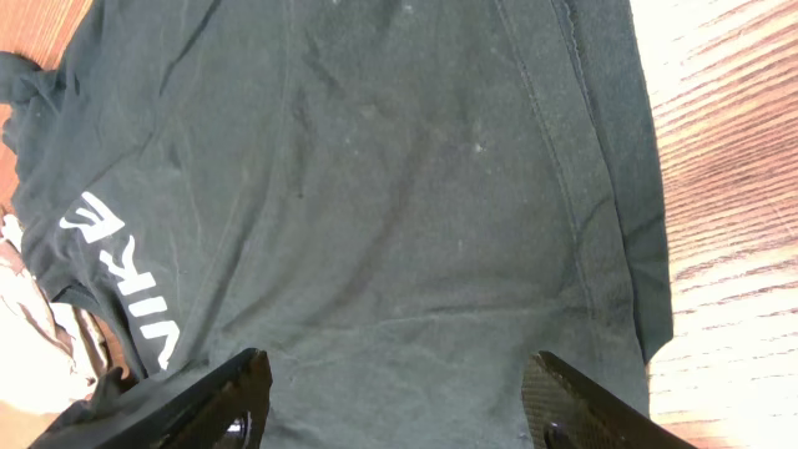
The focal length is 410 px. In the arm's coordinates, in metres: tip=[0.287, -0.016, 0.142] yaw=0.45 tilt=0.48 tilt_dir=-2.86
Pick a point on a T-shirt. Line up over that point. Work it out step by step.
T-shirt: at (342, 185)
Spot straight below the gripper: (523, 201)
Gap right in the image ≈ -0.122 m
Gap up in the image ≈ -0.006 m (measured in the arm's xy plane; from this camera angle, the point appears above the landing spot)
Image right, in the arm's axes = (cos(yaw), sin(yaw)) = (cos(0.45), sin(0.45)) = (0.900, 0.435)
Image up, in the arm's axes = (-sin(yaw), cos(yaw)) = (-0.435, 0.900)
Move = gap right × image right + gap up × image up = -0.122 × (0.900, 0.435) + (-0.006) × (-0.435, 0.900) = (-0.107, -0.058) m
Target = tip + move = (0.287, -0.016) + (-0.107, -0.058) = (0.180, -0.074) m
Length of the move = √((-0.107)² + (-0.058)²) = 0.122 m
Already lined up (within 0.02 m)? 0.122 ≥ 0.02, so no
